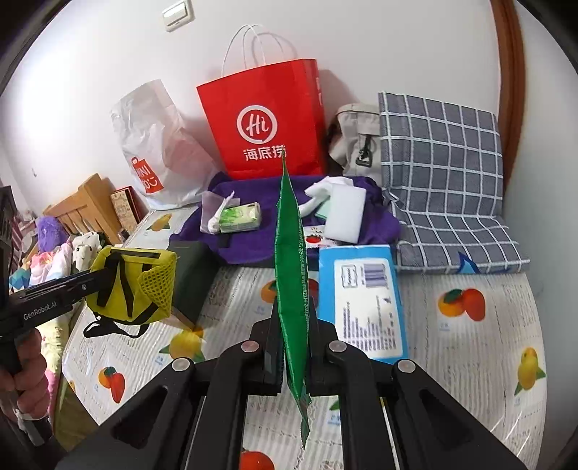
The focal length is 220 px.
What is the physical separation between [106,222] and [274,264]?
93.5 centimetres

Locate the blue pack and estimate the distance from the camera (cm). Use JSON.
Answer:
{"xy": [364, 295], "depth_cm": 21.7}

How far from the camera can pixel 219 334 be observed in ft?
0.90

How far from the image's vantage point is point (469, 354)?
18.7 centimetres

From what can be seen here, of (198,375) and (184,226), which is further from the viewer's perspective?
(184,226)

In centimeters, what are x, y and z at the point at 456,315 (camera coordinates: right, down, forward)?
(21.4, 9.1, 22.6)

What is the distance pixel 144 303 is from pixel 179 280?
0.13 m

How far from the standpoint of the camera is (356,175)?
1.361 ft

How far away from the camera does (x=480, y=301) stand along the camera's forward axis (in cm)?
22.7

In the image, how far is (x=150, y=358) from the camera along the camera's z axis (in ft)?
0.82

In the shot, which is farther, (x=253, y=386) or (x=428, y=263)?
(x=428, y=263)

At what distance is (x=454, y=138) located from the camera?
282mm

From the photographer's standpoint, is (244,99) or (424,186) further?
(244,99)

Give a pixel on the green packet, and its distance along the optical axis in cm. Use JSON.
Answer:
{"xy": [291, 275], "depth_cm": 8.4}

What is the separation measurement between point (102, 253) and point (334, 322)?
9.71 inches

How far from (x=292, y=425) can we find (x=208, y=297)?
220 millimetres

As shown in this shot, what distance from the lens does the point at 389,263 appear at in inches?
9.37

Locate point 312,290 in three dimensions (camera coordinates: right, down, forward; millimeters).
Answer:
(25, 61, 300)

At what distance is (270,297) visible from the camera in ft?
1.00
